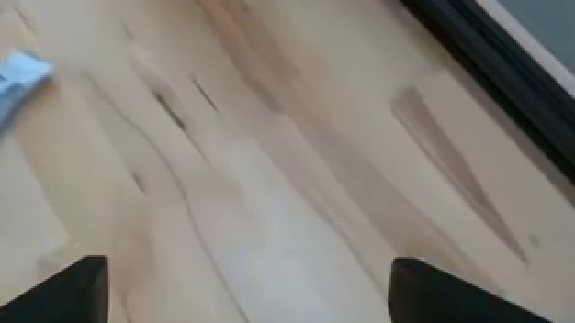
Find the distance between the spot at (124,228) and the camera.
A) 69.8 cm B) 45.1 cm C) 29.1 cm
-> C) 29.1 cm
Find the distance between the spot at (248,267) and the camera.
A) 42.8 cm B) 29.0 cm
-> B) 29.0 cm
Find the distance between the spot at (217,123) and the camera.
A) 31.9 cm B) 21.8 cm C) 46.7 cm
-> A) 31.9 cm
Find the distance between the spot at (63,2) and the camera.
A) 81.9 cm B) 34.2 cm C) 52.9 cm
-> B) 34.2 cm
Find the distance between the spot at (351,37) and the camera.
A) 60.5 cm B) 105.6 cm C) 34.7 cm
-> C) 34.7 cm
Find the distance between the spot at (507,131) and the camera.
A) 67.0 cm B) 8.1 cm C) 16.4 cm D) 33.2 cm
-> D) 33.2 cm
